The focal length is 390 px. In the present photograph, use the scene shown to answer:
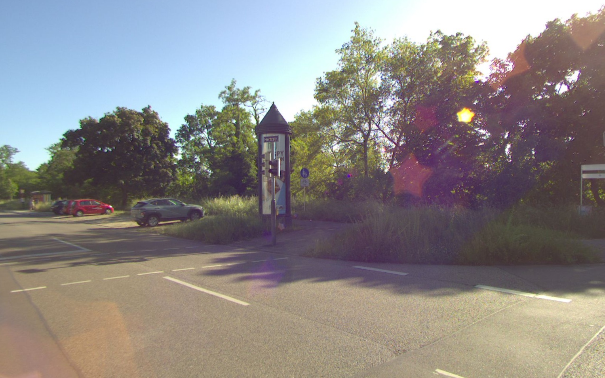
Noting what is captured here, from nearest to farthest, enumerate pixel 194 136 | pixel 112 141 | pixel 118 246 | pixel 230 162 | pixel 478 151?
1. pixel 118 246
2. pixel 478 151
3. pixel 230 162
4. pixel 112 141
5. pixel 194 136

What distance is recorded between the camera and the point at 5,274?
830 centimetres

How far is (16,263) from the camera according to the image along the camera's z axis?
9635 mm

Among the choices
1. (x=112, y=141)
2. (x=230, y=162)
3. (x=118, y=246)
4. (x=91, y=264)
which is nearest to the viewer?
(x=91, y=264)

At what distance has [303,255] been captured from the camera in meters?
10.9

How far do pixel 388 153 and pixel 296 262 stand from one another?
17.8 m

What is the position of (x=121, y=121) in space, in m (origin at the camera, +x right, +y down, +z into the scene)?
(-20.03, -7.21, 44.08)

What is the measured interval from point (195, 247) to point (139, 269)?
407 cm

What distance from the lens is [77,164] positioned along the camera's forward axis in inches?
1670

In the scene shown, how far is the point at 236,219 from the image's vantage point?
15.7m

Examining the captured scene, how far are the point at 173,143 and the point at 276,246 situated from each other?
4064cm

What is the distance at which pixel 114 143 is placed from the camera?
157ft

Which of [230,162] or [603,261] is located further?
[230,162]

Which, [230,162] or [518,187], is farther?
[230,162]

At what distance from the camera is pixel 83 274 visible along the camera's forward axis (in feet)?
26.5

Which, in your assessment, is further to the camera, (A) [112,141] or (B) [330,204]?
(A) [112,141]

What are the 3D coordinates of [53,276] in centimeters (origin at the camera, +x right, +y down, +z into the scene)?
(-491, 167, 782)

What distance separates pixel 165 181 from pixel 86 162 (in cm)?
839

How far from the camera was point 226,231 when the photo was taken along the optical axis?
47.5 feet

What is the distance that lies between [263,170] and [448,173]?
11.5 metres

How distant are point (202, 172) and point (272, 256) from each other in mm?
40485

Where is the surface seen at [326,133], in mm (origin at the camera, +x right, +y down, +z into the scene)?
(1569, -3350, 24952)

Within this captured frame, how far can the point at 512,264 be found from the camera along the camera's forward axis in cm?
913
